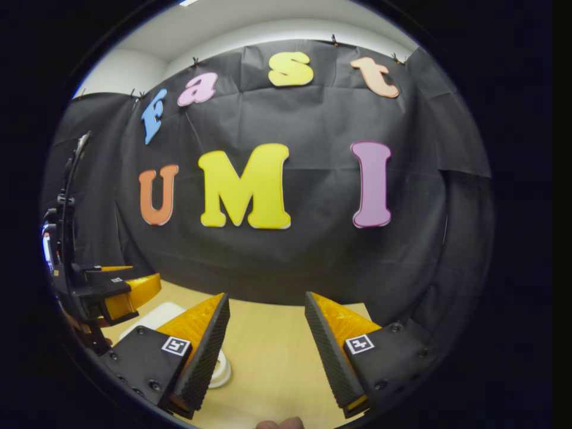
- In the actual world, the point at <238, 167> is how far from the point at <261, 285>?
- 56 centimeters
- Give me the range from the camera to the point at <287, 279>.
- 74 centimeters
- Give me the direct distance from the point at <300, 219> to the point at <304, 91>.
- 59 centimeters
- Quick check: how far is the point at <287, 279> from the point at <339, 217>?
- 34 centimeters
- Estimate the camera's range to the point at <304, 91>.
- 64 centimeters
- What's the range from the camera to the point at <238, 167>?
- 73 centimeters
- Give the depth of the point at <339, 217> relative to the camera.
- 67 centimeters
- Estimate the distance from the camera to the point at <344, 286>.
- 71 centimeters
